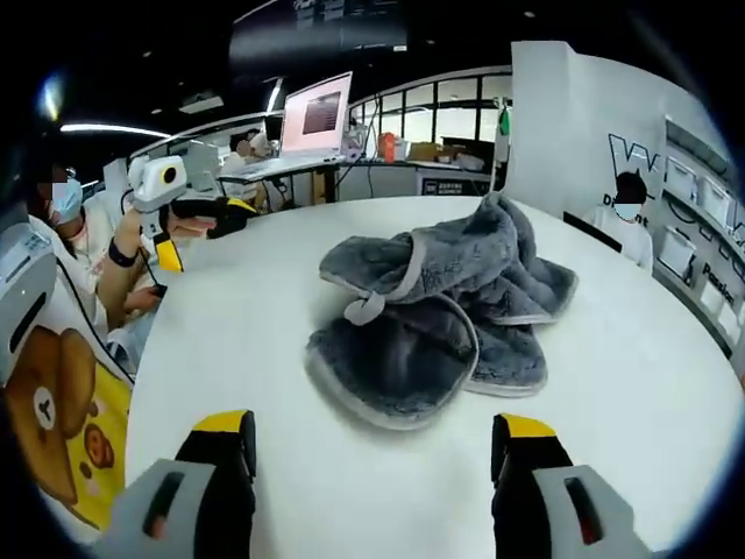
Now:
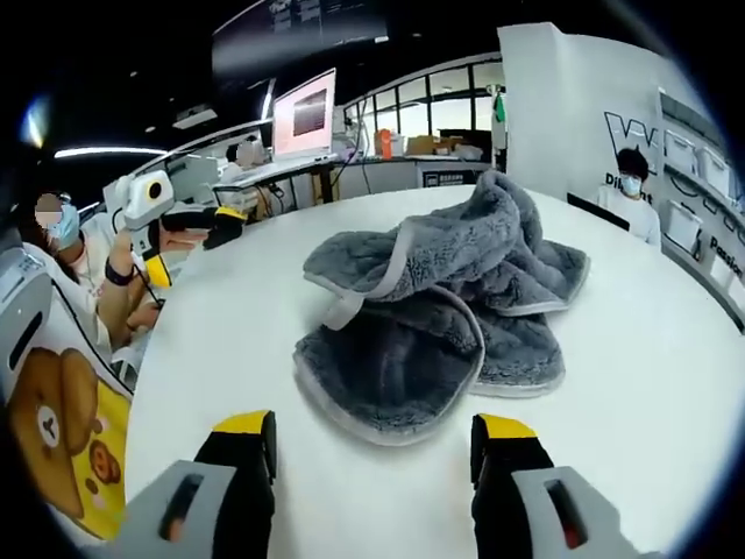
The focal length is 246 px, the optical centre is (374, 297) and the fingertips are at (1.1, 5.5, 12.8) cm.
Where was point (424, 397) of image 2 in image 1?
[426, 390]
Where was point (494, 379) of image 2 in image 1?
[485, 378]
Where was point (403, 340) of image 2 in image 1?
[408, 339]
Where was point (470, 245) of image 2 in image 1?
[475, 261]
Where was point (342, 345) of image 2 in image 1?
[352, 340]
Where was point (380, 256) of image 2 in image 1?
[392, 263]
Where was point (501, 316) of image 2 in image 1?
[493, 324]
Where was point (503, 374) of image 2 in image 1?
[493, 374]
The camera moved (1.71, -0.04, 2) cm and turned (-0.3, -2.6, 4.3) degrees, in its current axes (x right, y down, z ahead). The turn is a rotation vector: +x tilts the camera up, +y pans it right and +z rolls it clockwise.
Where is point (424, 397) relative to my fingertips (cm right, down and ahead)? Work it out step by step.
Match in image 1: (426, 390)
Lens distortion: small
Corrected for the turn = (426, 390) rotated by (0.3, 2.6, -4.3) degrees = (445, 385)
Parallax in x = 445 - 424 = 21 px
Pixels from centre = 445 - 374 = 71 px
Depth = (focal length * move right - pixels from centre * move ahead) / parallax = (246 * 1.71 - 71 * 2) / 21 = (420.66 - 142) / 21 = 278.66 / 21 = 13.3 cm
Right of the camera ~ 2.9 cm
Down from the camera ~ 5.8 cm
From the fingertips = (right, down, depth) - fingertips = (2.9, 5.8, 13.3) - (1.1, 5.5, 12.8) = (1.8, 0.3, 0.5) cm
Between the fingers? maybe
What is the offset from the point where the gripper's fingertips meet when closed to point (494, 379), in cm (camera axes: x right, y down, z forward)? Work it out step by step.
Match in image 1: (485, 378)
Lens distortion: too large to triangulate
Depth ~ 14.7 cm
Right of the camera ~ 8.1 cm
Down from the camera ~ 5.6 cm
From the fingertips = (right, down, depth) - fingertips = (8.1, 5.6, 14.7) - (1.1, 5.5, 12.8) = (7.0, 0.1, 1.9) cm
Between the fingers? no
